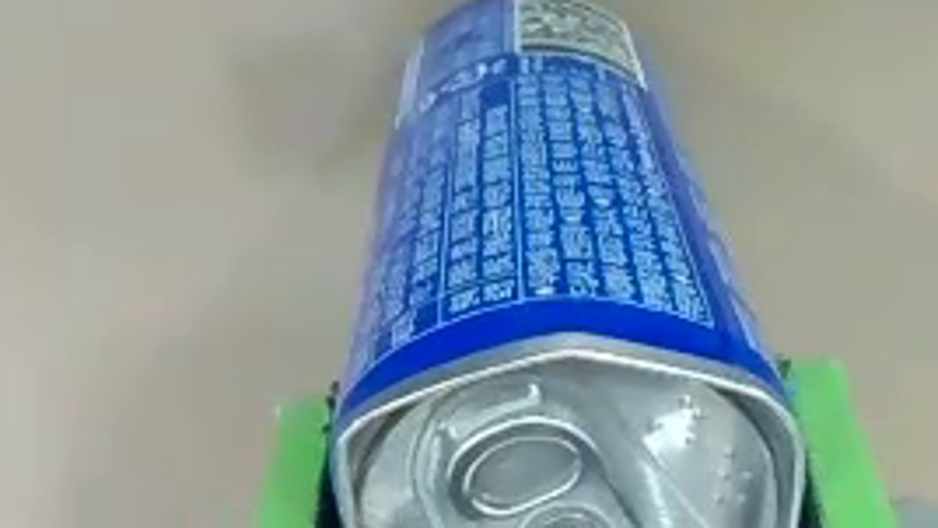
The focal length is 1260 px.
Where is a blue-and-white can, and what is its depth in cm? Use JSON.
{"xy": [568, 466], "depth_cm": 12.0}
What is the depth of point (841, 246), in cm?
26.3
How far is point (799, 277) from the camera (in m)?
0.27
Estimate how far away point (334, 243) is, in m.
0.27
